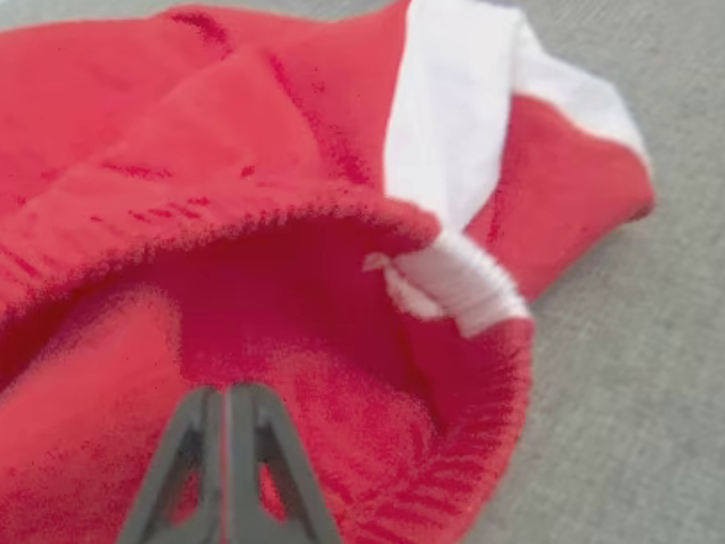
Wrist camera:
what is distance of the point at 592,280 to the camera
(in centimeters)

19.2 centimeters

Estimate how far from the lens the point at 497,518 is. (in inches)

5.6 inches

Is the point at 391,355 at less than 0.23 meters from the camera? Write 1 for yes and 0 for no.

1

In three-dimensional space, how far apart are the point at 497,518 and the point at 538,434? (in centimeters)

2.1 centimeters

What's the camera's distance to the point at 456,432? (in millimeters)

146 millimeters

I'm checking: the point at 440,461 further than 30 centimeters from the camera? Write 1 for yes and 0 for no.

0

